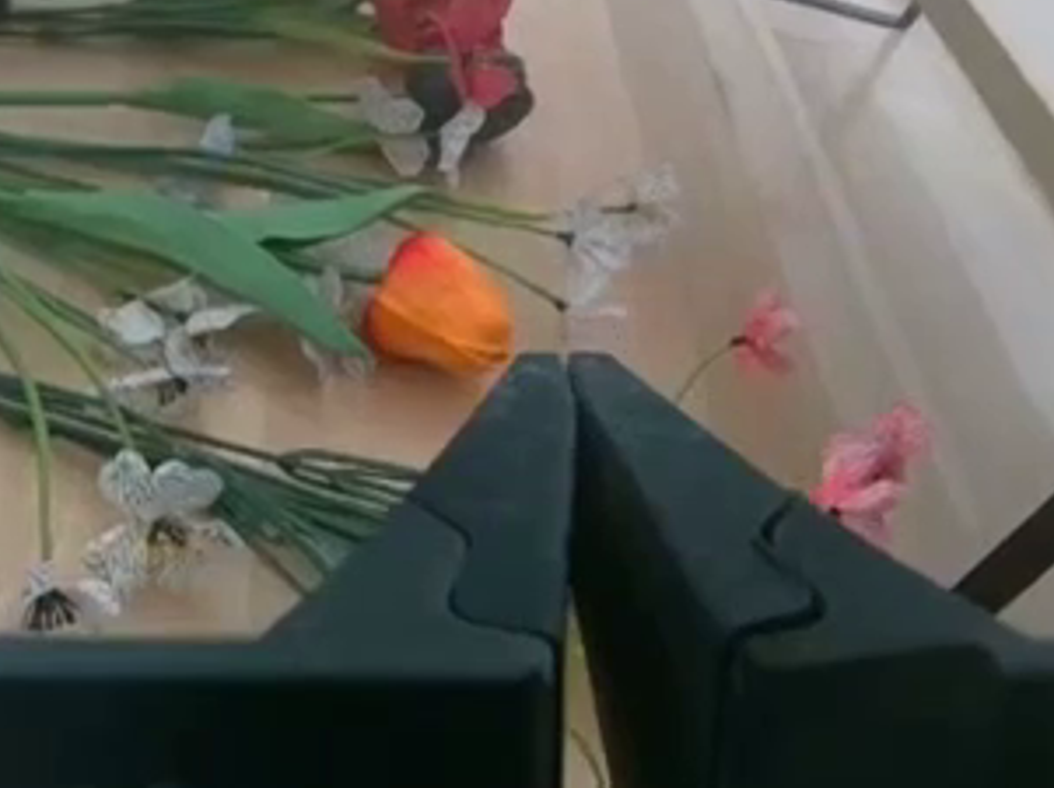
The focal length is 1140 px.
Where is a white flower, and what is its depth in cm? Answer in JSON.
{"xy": [152, 551], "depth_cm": 25.9}
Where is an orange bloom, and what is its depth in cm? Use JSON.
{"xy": [439, 323], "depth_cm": 31.7}
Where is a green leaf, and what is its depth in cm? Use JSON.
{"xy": [145, 222], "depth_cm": 31.6}
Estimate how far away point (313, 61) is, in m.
0.422
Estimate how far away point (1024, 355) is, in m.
0.441
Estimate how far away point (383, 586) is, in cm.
6.5
